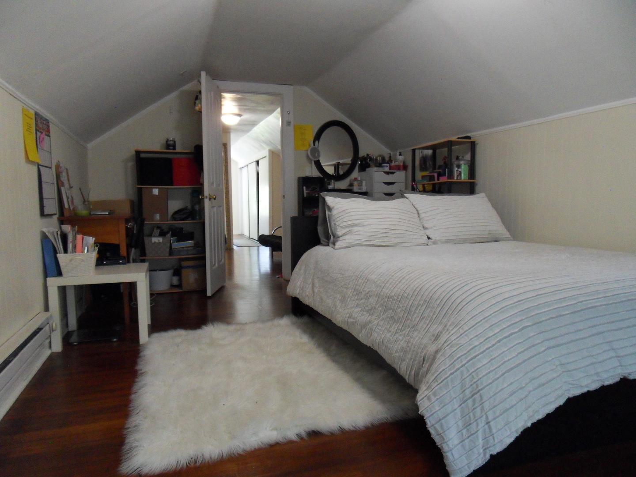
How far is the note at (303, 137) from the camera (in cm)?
495.1
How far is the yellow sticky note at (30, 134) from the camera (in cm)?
235.7
